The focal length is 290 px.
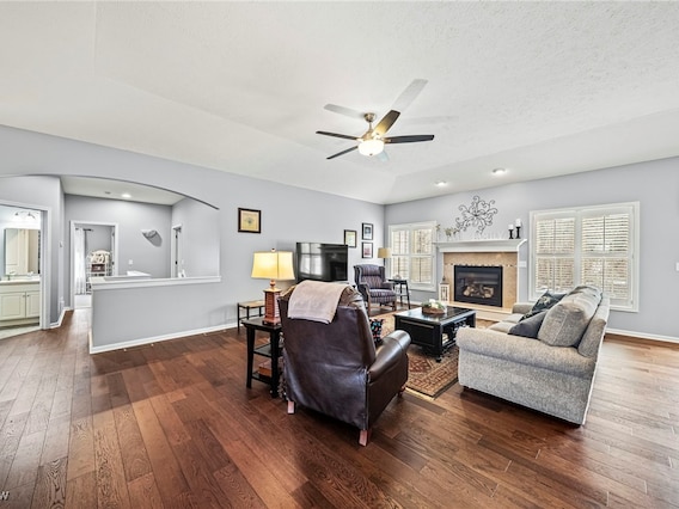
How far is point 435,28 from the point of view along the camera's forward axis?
222 centimetres

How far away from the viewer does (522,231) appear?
233 inches

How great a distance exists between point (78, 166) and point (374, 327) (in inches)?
163

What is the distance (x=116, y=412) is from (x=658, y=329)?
7045mm

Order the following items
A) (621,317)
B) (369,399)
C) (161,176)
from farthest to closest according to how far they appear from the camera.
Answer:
1. (621,317)
2. (161,176)
3. (369,399)

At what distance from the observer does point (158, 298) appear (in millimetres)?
4168

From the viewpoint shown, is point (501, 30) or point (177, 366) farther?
point (177, 366)

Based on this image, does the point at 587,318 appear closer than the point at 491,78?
Yes

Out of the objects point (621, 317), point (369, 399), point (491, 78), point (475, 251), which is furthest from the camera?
point (475, 251)

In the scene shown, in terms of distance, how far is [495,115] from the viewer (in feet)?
12.1

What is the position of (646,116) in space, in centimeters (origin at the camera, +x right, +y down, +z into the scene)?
(381, -172, 379)

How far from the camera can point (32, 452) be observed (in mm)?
1749

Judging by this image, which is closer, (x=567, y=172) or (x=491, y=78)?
(x=491, y=78)

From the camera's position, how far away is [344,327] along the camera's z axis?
188cm

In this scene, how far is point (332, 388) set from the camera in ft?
6.66

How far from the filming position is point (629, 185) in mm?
4856

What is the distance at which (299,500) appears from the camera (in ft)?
4.92

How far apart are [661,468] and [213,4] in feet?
13.6

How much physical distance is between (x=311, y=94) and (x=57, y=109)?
109 inches

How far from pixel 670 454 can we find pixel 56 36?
547 cm

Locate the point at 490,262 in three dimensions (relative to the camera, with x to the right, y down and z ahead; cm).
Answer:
(318, 17, 627)

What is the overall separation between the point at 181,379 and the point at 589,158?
656 cm

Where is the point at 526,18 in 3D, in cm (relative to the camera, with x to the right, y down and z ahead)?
(136, -173, 217)
